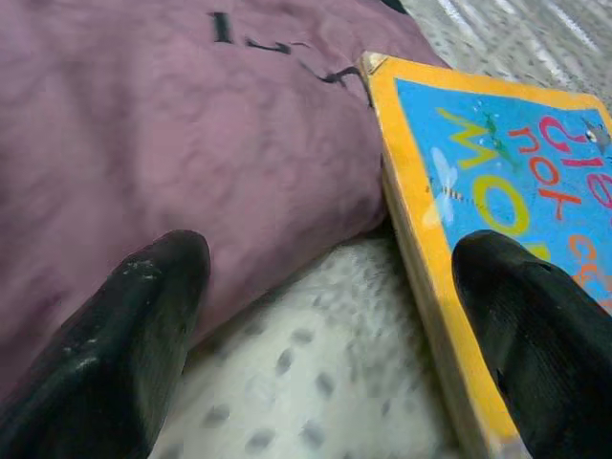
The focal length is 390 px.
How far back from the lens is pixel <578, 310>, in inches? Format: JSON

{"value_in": 2.5}

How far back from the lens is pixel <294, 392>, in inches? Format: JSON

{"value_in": 4.9}

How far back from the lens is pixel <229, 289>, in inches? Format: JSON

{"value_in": 4.3}

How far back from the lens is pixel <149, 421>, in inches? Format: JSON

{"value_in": 2.7}

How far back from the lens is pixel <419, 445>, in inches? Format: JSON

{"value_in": 4.9}

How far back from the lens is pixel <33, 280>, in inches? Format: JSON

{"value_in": 3.4}

